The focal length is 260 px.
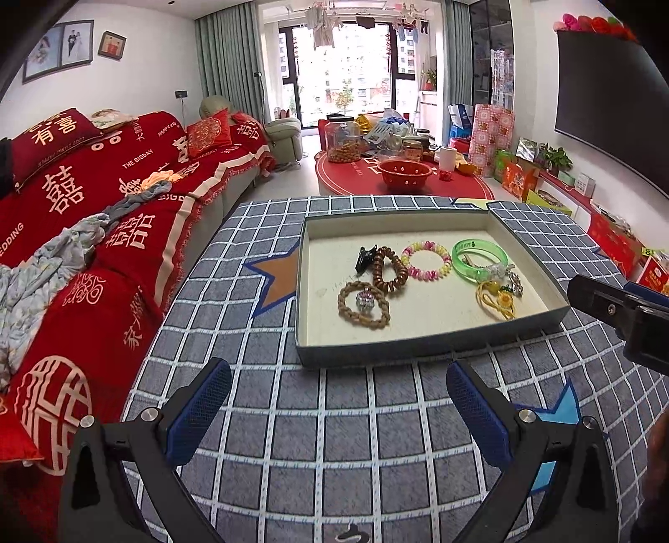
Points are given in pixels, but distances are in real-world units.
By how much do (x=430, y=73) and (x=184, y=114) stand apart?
12.283 feet

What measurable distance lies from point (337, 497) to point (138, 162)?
186.8 centimetres

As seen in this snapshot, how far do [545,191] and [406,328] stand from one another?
2276mm

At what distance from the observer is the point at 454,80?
2.211m

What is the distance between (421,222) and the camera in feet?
1.162

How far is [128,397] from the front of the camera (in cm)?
18.1

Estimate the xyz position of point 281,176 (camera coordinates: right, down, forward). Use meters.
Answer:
(-0.531, -1.038, 2.258)

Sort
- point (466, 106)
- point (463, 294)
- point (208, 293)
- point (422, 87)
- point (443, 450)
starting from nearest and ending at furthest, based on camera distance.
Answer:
point (443, 450), point (463, 294), point (208, 293), point (466, 106), point (422, 87)

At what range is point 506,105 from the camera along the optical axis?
1.722m

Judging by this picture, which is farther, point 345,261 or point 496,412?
point 345,261

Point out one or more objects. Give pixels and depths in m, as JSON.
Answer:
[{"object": "grey-blue cloth", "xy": [335, 439], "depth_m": 0.166}]

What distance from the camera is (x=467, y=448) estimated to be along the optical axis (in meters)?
0.147

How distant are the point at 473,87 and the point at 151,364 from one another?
12.421 feet

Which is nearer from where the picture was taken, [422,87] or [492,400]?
[492,400]

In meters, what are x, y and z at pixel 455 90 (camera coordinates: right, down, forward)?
(1.484, -2.459, 2.299)

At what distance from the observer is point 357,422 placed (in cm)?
17.6

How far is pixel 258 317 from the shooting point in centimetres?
26.1

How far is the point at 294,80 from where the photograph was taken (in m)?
3.384
